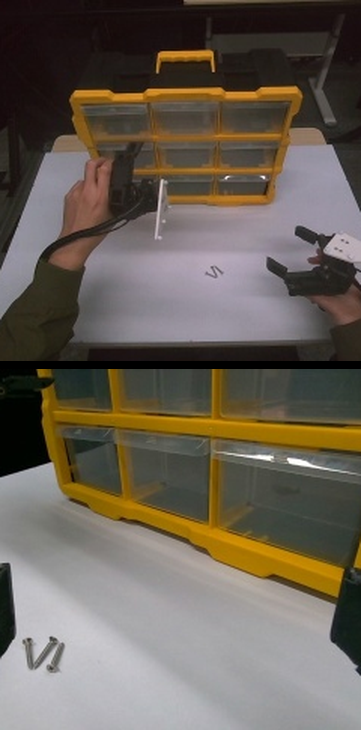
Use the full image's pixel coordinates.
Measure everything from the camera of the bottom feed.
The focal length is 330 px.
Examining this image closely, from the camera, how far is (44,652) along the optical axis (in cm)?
21.2

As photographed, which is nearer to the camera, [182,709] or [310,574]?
[182,709]

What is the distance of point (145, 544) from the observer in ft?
1.109

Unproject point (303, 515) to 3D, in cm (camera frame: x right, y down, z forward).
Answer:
(8.8, -2.5, 25.2)

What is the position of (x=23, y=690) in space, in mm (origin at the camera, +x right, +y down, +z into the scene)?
(-95, 86, 188)

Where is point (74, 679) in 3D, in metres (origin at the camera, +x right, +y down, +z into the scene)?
(-0.065, 0.080, 0.194)

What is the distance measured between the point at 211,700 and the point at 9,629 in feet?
0.438

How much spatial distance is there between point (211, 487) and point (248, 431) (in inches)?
2.40

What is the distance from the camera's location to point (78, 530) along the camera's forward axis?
0.374 meters

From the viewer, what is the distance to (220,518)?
301 millimetres

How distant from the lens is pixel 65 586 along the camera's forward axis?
0.914 ft

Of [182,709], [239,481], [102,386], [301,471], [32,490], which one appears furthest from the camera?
[32,490]

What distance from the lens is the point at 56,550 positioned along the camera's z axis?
0.336m

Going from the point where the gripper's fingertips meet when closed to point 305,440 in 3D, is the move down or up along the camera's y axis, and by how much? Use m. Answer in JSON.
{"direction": "up", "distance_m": 0.076}

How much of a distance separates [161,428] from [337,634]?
24.3 cm

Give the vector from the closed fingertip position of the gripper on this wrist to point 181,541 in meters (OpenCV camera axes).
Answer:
(0.005, -0.015, 0.228)

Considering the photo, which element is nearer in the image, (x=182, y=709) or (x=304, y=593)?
(x=182, y=709)

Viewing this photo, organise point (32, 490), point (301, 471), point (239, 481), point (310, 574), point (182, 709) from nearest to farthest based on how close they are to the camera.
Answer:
point (182, 709)
point (301, 471)
point (310, 574)
point (239, 481)
point (32, 490)

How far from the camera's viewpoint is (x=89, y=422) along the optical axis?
35.5 cm

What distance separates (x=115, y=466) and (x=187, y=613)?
8.14 inches

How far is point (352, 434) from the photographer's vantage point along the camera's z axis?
0.201 metres

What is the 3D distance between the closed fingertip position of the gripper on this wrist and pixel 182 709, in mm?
104

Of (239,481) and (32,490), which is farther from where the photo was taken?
(32,490)

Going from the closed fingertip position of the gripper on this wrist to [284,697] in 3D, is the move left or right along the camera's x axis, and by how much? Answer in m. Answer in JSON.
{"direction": "right", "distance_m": 0.061}

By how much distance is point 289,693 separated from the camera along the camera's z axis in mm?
187

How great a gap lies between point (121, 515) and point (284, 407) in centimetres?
21.6

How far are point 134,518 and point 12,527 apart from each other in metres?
0.159
